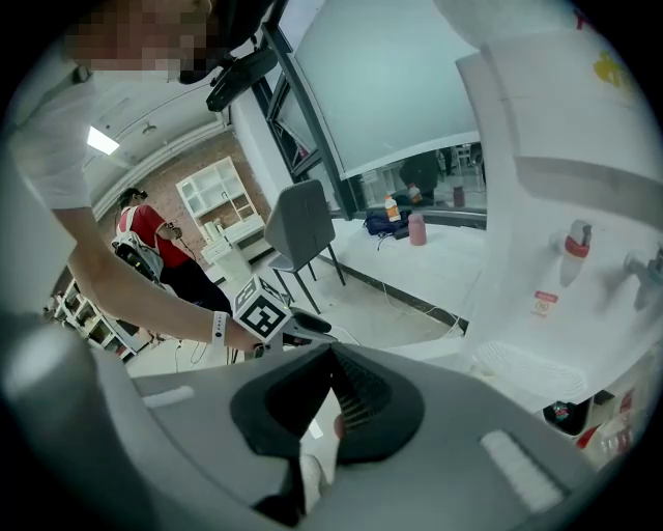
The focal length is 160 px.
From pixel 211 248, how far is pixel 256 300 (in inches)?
75.47

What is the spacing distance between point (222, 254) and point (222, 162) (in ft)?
3.956

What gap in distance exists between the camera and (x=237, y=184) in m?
1.760

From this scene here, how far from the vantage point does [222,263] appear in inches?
66.73

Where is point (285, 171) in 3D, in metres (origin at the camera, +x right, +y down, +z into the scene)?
(-0.488, -0.986, 1.483)

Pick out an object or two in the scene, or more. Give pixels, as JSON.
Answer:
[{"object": "dispenser", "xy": [580, 207]}]

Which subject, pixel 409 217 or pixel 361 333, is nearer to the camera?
pixel 409 217

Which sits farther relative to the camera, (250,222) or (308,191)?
(250,222)

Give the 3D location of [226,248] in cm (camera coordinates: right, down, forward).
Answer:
(-126.2, -20.5, 168.1)

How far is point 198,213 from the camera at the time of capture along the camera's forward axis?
161.0cm

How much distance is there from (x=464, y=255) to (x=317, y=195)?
0.669m

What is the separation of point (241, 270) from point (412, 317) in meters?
1.936

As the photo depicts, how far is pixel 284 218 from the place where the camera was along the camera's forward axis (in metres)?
0.606

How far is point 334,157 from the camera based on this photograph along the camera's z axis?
1.015 metres

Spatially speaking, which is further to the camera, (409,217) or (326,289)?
(326,289)

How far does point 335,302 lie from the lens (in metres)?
1.064

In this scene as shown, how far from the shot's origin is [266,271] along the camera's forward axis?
1.833 m

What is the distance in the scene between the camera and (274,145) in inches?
52.42
